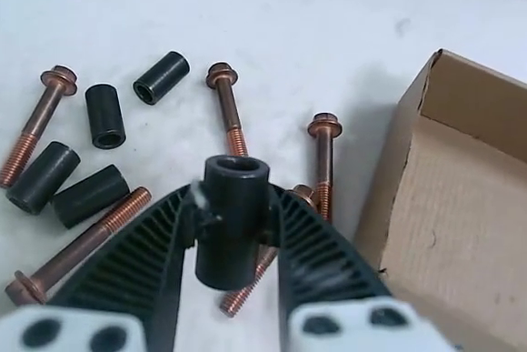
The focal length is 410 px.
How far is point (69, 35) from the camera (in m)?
0.28
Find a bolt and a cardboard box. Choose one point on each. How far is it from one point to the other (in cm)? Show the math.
Bolt: pixel (323, 165), depth ≈ 24.0 cm
Cardboard box: pixel (460, 216), depth ≈ 24.3 cm
Gap in the image plane ≈ 8.6 cm
Depth gap = 24.3 - 24.0 = 0.3 cm
Straight-line distance = sqrt(gap in the image plane^2 + depth gap^2) = sqrt(8.6^2 + 0.3^2) = 8.6 cm
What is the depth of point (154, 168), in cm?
23.3
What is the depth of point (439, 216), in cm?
24.1
